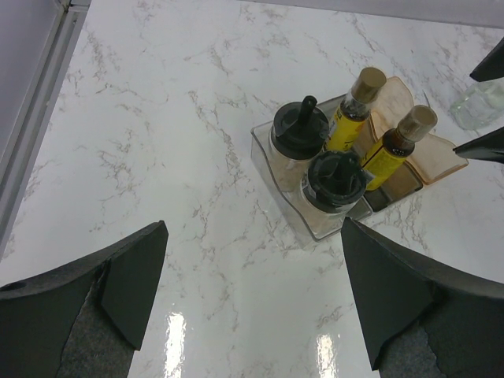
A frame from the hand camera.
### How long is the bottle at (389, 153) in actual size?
About 104 mm.

